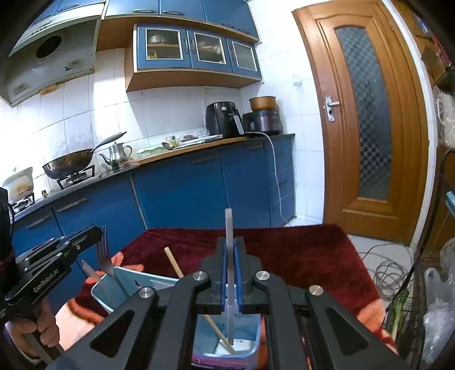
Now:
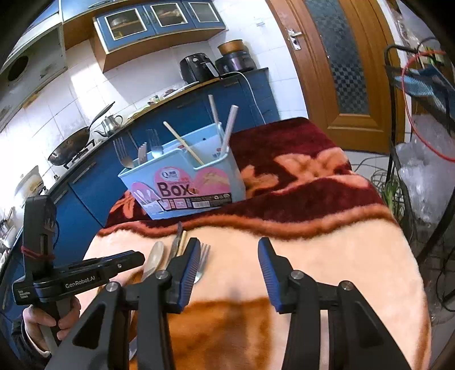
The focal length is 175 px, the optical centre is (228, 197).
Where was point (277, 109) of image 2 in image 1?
[294, 181]
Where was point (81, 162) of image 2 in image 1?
[71, 192]
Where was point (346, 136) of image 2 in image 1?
[359, 221]
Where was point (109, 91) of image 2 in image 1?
[127, 115]
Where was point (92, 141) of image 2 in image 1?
[93, 167]
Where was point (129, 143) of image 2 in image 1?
[128, 189]
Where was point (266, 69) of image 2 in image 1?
[293, 135]
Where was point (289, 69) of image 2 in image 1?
[316, 140]
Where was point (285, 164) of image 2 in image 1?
hidden
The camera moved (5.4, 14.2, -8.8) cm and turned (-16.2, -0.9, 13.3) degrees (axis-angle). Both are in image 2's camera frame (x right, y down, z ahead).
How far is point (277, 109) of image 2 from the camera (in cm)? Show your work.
Same point in image 1: (294, 181)
Lens distortion: too large to triangulate
Depth by eye ≈ 143.8 cm
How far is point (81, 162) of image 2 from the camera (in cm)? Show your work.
Same point in image 1: (71, 192)
Lens distortion: too large to triangulate
Depth by eye ≈ 55.2 cm
